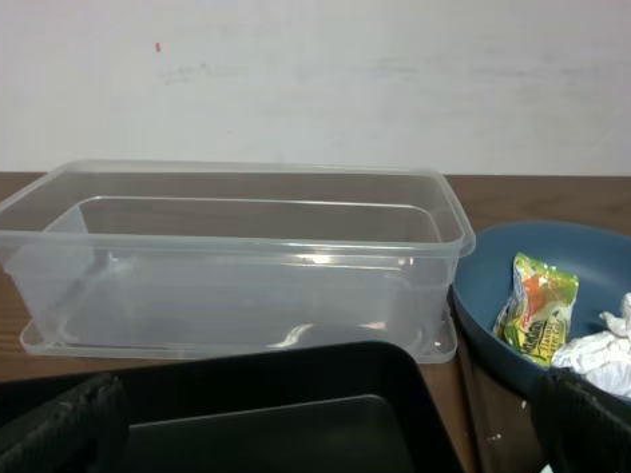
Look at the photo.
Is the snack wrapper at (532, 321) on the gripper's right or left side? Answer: right
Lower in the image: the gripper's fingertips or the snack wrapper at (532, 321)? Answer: the gripper's fingertips
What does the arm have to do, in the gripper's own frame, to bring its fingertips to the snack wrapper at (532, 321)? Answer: 6.1 inches right / 4.9 inches down / 7.7 inches forward
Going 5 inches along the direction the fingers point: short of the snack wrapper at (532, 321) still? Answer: yes
